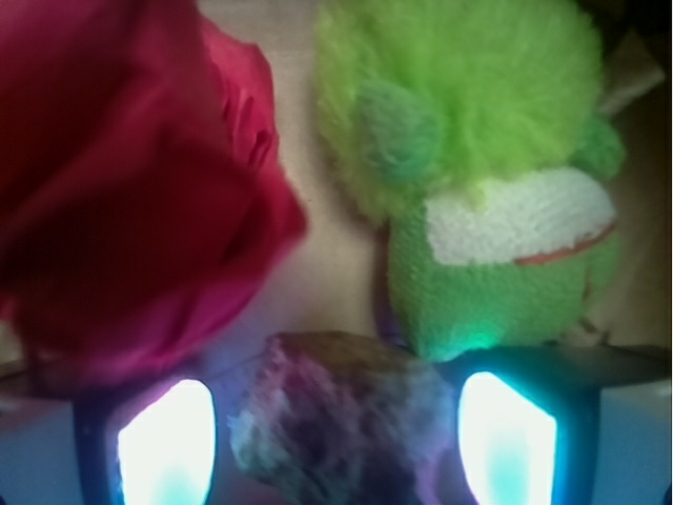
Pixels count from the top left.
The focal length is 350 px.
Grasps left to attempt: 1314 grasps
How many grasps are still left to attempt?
There are 1314 grasps left to attempt.

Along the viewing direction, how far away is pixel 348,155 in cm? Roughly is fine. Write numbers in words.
Six centimetres

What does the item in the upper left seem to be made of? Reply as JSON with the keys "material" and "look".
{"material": "thin fabric or plastic film", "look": "crumpled and folded"}

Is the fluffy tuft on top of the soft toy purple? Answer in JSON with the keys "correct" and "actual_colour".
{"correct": false, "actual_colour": "bright yellow-green"}

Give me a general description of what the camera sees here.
A close view shows a few items on a pale brown surface: a crumpled red item on the left, a fuzzy green toy at the upper right, and a rough, mottled lump at the bottom centre. Two brightly glowing gripper fingers reach in from the bottom edge, one on each side of the lump. The picture is somewhat blurry, and the light from the fingers has a bluish-green tint.

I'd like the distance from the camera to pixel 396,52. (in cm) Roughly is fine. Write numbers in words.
Five centimetres

